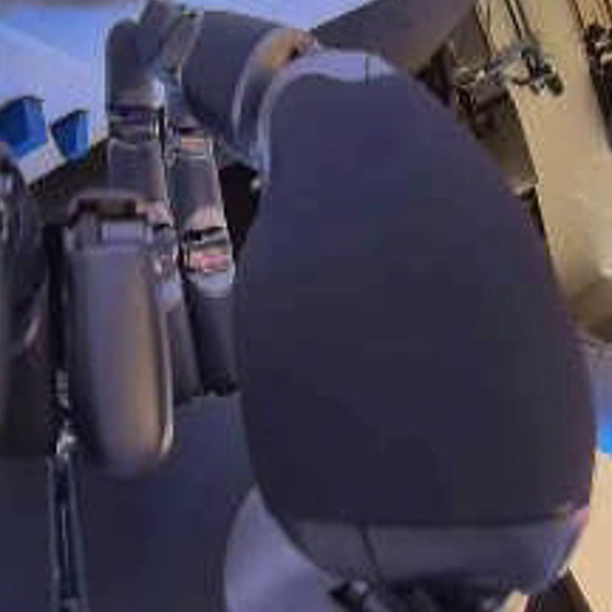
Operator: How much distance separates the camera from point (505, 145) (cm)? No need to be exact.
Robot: ~148 cm
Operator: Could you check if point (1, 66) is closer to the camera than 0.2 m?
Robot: Yes
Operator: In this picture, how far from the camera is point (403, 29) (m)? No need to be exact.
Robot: ~0.31 m
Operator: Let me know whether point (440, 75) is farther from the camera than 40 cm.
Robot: Yes
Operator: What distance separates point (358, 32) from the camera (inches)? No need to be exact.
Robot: ~11 in
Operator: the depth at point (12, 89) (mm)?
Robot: ~115 mm
